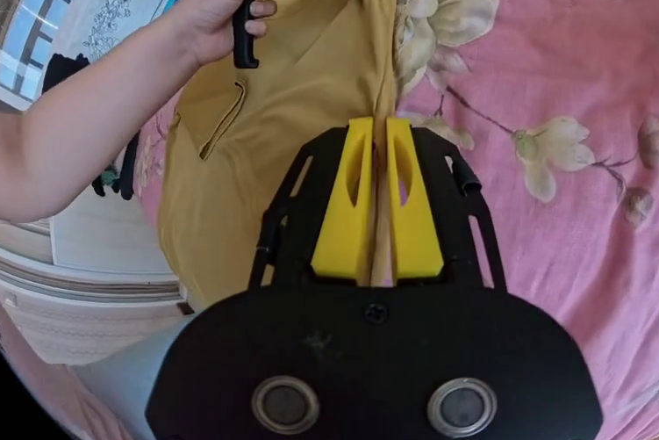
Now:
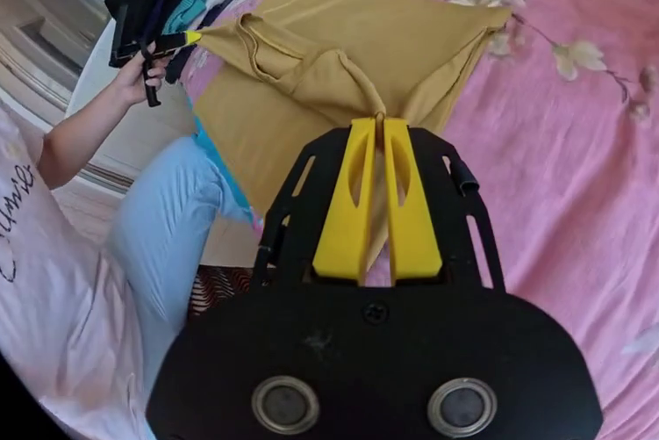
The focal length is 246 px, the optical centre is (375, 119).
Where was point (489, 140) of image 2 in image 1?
hidden
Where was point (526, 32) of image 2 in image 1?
[474, 125]
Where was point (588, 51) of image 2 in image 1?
[566, 134]
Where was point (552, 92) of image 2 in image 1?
[520, 227]
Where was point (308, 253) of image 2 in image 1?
on the gripper
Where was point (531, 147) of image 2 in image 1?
hidden
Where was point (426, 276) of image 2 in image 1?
on the gripper
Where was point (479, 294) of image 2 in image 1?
on the gripper
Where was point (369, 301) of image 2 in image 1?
on the gripper
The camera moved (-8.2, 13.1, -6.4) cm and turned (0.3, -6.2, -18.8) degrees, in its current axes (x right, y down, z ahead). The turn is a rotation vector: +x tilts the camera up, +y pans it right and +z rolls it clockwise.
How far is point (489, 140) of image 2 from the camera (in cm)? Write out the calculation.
In image 1: hidden, so can't triangulate
Depth by eye ≈ 21.0 cm
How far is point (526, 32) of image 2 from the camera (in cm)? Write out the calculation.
In image 1: (474, 125)
Lens distortion: too large to triangulate
Depth by eye ≈ 24.0 cm
